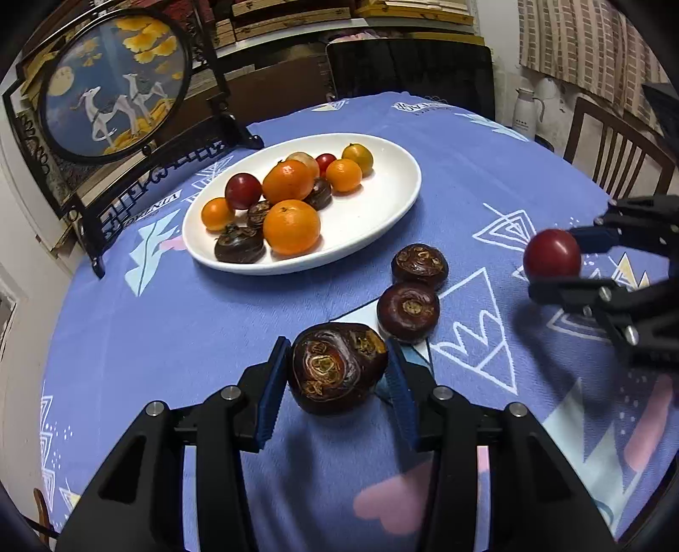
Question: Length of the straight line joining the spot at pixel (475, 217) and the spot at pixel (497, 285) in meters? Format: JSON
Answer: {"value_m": 0.082}

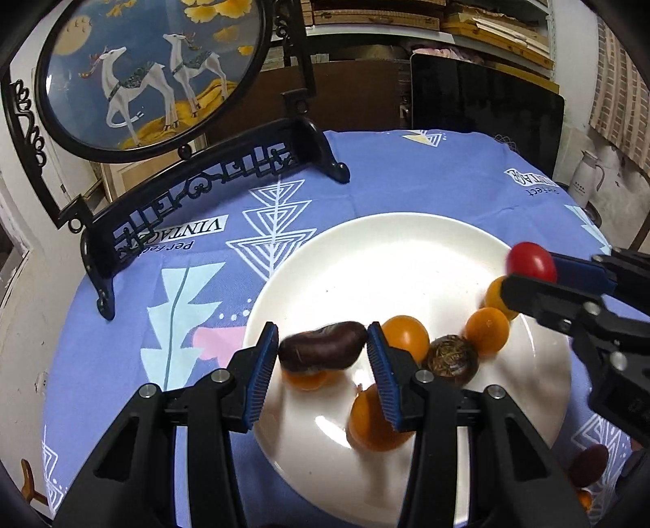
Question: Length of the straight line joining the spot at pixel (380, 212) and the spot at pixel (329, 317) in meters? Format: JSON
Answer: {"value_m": 0.155}

